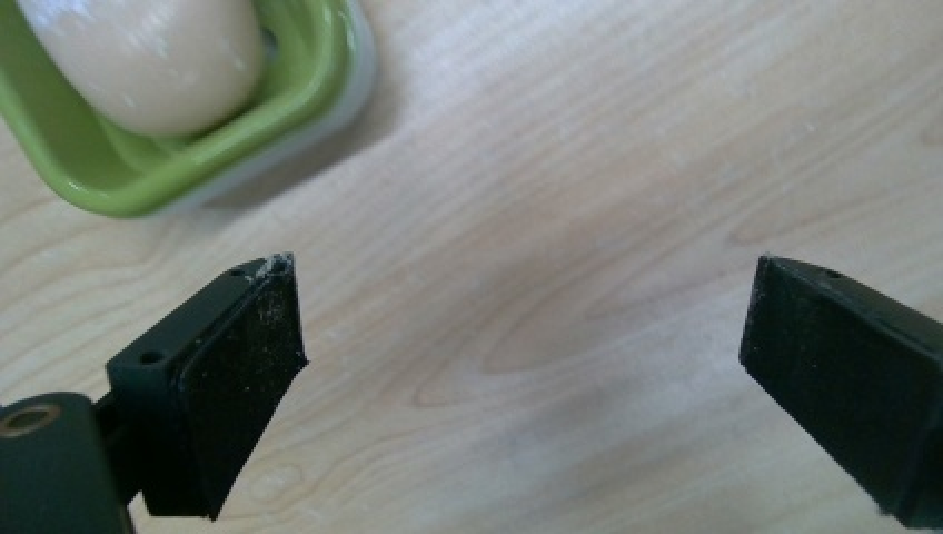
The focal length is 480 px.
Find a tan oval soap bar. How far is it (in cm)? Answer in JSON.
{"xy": [159, 58], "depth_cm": 11.9}
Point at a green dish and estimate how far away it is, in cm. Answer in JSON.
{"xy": [118, 172], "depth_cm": 13.7}
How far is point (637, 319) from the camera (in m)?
0.155
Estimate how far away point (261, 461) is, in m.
0.180
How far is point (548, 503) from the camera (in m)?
0.173
